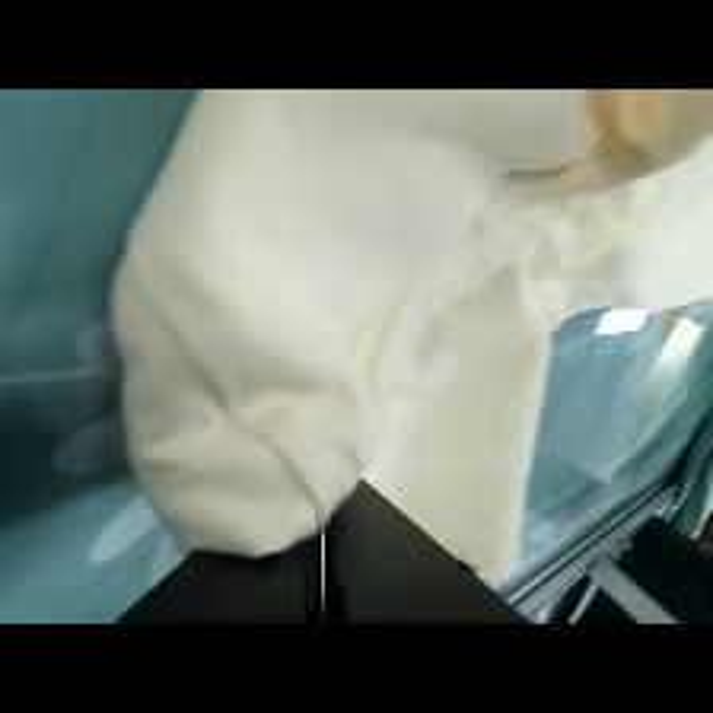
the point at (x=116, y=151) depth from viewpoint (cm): 11
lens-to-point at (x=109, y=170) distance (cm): 11
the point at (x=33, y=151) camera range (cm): 10
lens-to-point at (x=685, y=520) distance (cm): 73
